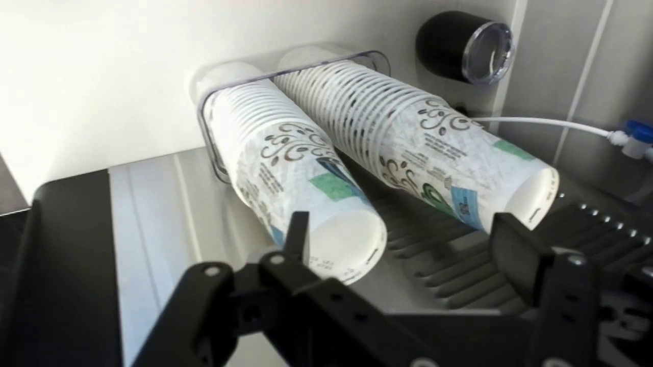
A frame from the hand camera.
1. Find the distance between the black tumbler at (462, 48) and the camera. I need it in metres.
0.469 m
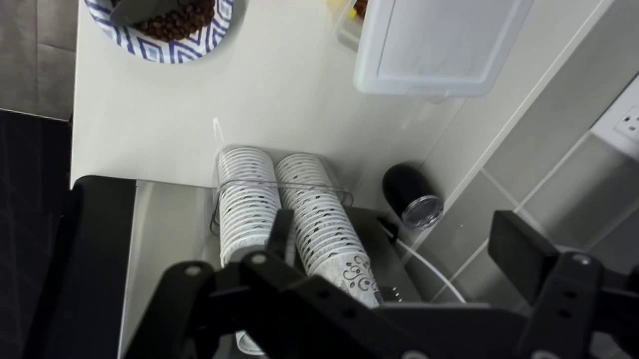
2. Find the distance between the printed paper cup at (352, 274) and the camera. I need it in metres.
0.454 m
